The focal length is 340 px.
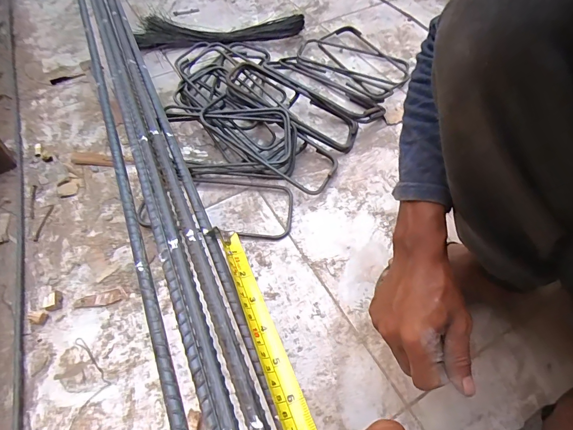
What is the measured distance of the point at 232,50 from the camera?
809 mm

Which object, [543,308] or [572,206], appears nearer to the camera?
[572,206]

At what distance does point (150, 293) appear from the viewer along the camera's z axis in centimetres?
28.7

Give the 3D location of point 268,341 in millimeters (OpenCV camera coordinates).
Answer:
(-13, 92, 251)

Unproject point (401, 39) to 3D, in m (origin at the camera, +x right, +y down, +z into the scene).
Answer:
(0.291, -0.442, 0.868)

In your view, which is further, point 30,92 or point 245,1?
point 245,1

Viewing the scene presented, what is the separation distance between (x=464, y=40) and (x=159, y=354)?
0.949 ft

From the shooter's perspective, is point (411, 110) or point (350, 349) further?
point (350, 349)

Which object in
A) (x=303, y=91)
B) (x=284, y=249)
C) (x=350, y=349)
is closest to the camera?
(x=350, y=349)

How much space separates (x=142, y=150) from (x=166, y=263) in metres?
0.146

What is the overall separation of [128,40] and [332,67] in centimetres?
45.9

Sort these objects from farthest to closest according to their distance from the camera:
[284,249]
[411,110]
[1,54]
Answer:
[1,54], [284,249], [411,110]

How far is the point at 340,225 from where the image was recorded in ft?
1.854

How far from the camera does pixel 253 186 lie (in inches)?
23.89

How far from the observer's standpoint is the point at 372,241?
546mm

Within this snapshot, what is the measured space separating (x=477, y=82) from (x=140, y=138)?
333 millimetres

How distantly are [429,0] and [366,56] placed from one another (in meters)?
0.344

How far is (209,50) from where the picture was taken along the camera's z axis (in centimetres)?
78.6

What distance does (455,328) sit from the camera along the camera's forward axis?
0.985 ft

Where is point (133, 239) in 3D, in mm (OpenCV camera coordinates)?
(-142, 22, 318)

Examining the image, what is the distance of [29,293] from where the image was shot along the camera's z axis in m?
0.507

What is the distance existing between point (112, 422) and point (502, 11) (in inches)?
20.84

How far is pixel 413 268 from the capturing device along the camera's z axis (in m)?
0.313
